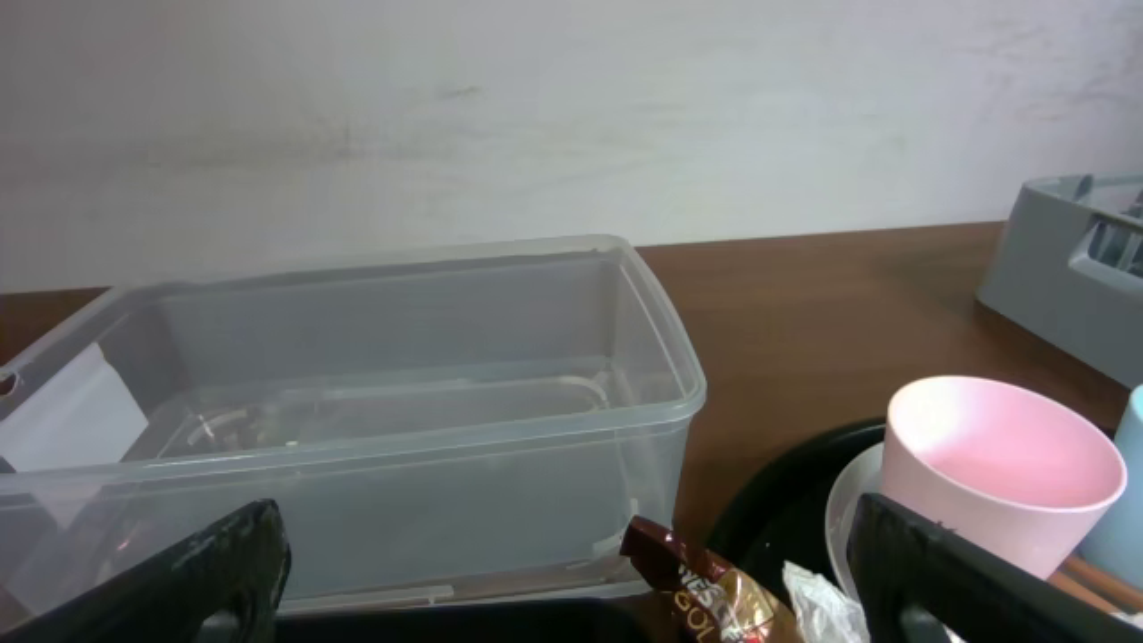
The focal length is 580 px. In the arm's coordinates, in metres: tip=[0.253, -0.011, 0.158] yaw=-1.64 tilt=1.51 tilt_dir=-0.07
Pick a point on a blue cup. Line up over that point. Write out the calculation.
Blue cup: at (1113, 551)
Spot straight below the gripper: below the image
Offset right in the image ≈ 0.248 m
Offset up in the image ≈ 0.114 m
Image right, in the arm's axes = (cos(yaw), sin(yaw)) = (cos(-1.64), sin(-1.64)) = (-0.069, -0.998)
Image up, in the arm's axes = (-sin(yaw), cos(yaw)) = (0.998, -0.069)
Move = offset right * image right + offset up * image up = 0.248 * (-0.069, -0.998) + 0.114 * (0.998, -0.069) = (0.097, -0.255) m
Goal = tip + move = (0.253, -0.011) + (0.097, -0.255) = (0.350, -0.266) m
Distance to move = sqrt(0.097^2 + (-0.255)^2) = 0.273 m
Lined up already (within 0.02 m)? 0.273 >= 0.02, so no
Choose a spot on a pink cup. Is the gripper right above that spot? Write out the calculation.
Pink cup: at (1002, 465)
Spot straight below the gripper: below the image
Offset right in the image ≈ 0.215 m
Offset up in the image ≈ 0.152 m
Image right, in the arm's axes = (cos(yaw), sin(yaw)) = (cos(-1.64), sin(-1.64)) = (-0.069, -0.998)
Image up, in the arm's axes = (-sin(yaw), cos(yaw)) = (0.998, -0.069)
Move = offset right * image right + offset up * image up = 0.215 * (-0.069, -0.998) + 0.152 * (0.998, -0.069) = (0.137, -0.225) m
Goal = tip + move = (0.253, -0.011) + (0.137, -0.225) = (0.390, -0.236) m
Distance to move = sqrt(0.137^2 + (-0.225)^2) = 0.263 m
Lined up (within 0.02 m)? 0.263 >= 0.02, so no
